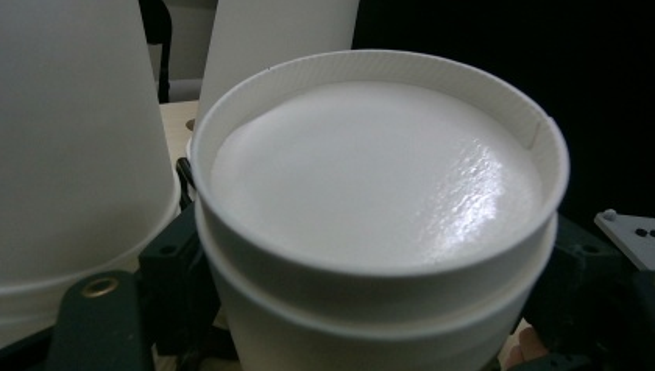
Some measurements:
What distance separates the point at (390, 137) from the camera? 87 millimeters
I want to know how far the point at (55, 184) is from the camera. 91 millimeters
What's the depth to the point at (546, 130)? 76 millimeters
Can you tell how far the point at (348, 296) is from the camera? 51 millimeters
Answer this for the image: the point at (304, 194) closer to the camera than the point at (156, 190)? yes
